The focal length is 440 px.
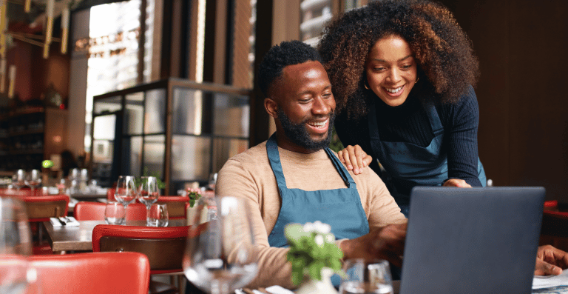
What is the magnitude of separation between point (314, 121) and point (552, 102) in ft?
11.4

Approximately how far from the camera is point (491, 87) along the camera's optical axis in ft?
14.8

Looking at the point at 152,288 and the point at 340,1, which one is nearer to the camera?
the point at 152,288

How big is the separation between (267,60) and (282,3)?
4.17 m

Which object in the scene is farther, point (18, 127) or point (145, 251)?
point (18, 127)

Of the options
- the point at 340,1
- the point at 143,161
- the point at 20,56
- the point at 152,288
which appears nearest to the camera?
the point at 152,288

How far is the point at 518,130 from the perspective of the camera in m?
4.30

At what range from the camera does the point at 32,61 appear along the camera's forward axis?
1170 centimetres

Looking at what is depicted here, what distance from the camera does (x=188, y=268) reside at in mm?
602

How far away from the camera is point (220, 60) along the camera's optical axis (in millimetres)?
6867

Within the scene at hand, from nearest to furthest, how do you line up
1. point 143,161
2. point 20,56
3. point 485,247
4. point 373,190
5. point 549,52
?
point 485,247, point 373,190, point 549,52, point 143,161, point 20,56

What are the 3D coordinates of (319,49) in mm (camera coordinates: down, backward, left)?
(-404, -1825, -148)

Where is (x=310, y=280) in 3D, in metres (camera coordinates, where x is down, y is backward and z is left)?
(0.20, -0.68, -0.04)

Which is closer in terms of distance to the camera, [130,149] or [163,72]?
[130,149]

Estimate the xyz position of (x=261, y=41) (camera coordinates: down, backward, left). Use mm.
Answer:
(-1302, -5473, 280)

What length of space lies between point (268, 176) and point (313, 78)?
0.34 m

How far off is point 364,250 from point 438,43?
3.15 ft

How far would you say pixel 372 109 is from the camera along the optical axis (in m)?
1.73

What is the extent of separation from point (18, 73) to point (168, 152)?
8.38 m

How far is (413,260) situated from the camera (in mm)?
666

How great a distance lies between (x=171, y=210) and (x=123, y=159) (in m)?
3.93

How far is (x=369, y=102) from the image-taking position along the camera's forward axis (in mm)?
1726

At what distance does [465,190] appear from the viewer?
69 cm
